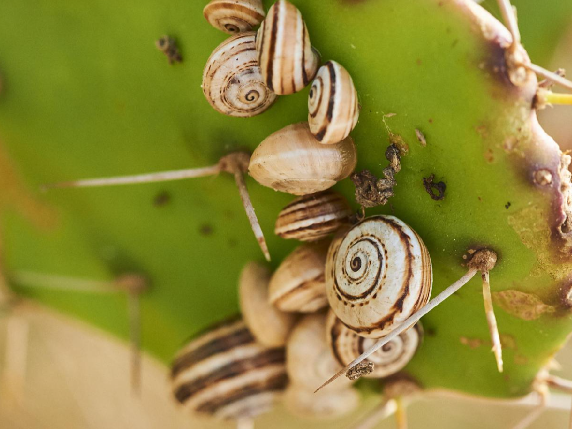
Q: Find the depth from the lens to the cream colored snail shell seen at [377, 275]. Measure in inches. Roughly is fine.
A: 4
